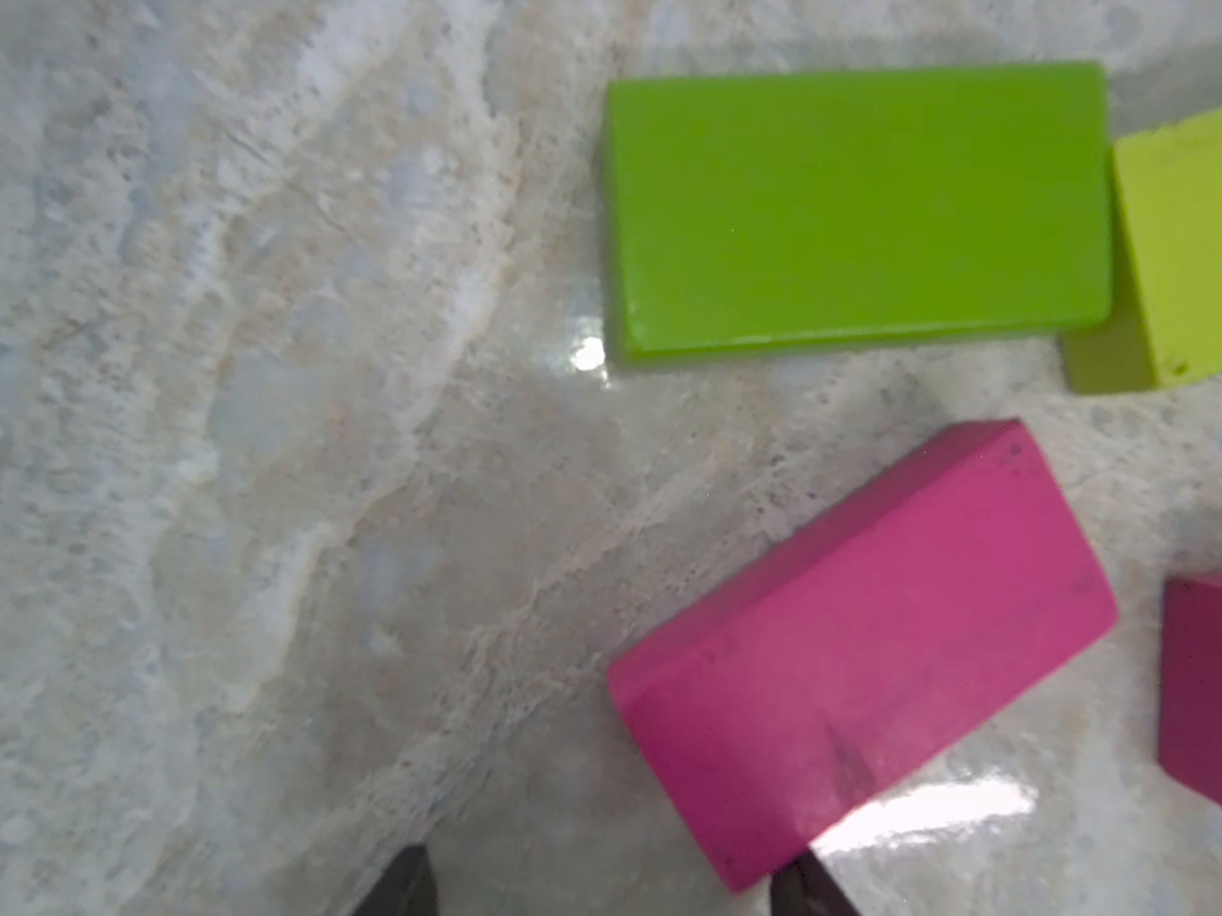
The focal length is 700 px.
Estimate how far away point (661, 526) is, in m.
0.098
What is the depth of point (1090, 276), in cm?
8.5
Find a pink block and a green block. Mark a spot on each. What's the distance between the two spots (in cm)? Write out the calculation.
Pink block: at (905, 616), depth ≈ 8.5 cm
Green block: at (863, 208), depth ≈ 8.2 cm
Gap in the image plane ≈ 4.6 cm
Depth gap = 8.5 - 8.2 = 0.3 cm
Distance = sqrt(gap in the image plane^2 + depth gap^2) = sqrt(4.6^2 + 0.3^2) = 4.6 cm
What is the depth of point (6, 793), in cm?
9.3
